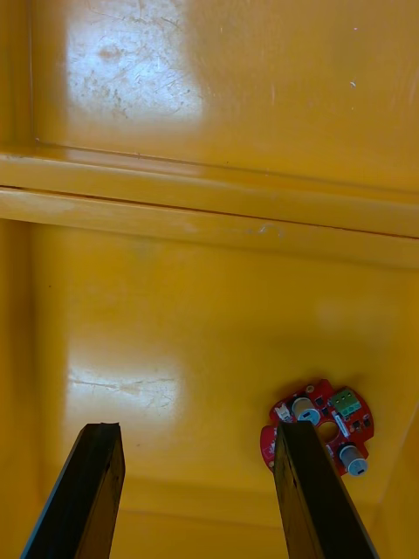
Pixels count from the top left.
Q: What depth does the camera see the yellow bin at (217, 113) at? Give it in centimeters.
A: 20.9 cm
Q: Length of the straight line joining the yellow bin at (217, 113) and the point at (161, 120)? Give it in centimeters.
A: 3.5 cm
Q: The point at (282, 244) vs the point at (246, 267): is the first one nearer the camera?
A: yes
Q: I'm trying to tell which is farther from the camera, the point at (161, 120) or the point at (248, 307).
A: the point at (248, 307)
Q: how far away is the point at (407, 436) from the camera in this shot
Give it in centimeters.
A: 27.2 cm
